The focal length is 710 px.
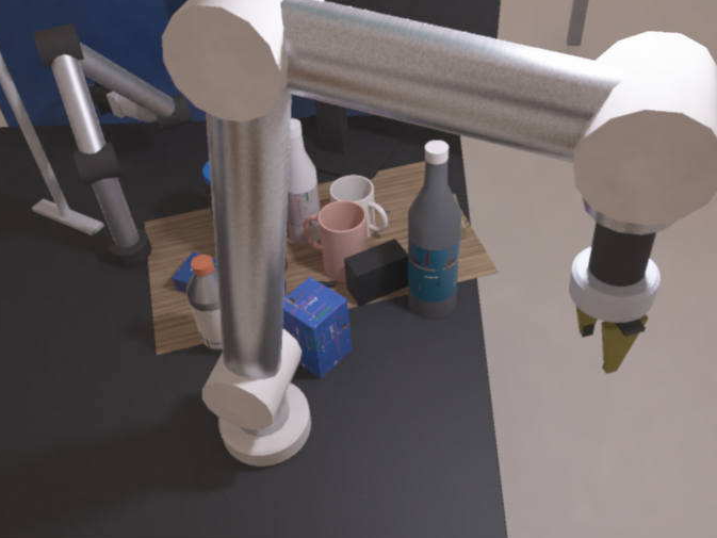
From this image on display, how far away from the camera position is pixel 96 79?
114.2 cm

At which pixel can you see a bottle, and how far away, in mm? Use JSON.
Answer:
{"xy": [300, 189], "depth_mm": 1169}

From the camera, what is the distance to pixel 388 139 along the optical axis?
4.762ft

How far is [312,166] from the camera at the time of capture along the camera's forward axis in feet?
3.841

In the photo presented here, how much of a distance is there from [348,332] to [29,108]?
1084 mm

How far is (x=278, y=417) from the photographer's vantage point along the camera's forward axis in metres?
0.934

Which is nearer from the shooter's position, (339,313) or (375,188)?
(339,313)

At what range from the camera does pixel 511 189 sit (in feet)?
8.085

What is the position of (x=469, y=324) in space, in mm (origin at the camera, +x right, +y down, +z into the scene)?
(172, 86, 1110)

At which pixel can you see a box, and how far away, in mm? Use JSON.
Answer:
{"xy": [318, 325], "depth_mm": 974}

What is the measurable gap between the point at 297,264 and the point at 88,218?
0.423 m

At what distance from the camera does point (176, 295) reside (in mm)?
1185

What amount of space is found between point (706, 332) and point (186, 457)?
61.81 inches

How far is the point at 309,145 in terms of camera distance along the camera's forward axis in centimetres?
145.1

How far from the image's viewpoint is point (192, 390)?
104.8 centimetres

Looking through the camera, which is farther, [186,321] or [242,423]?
[186,321]

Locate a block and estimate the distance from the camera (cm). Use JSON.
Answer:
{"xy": [376, 272], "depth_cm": 111.2}

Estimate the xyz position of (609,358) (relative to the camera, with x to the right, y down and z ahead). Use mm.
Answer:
(228, 81, 651)

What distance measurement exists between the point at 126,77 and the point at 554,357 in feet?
4.358

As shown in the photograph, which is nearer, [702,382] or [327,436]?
[327,436]
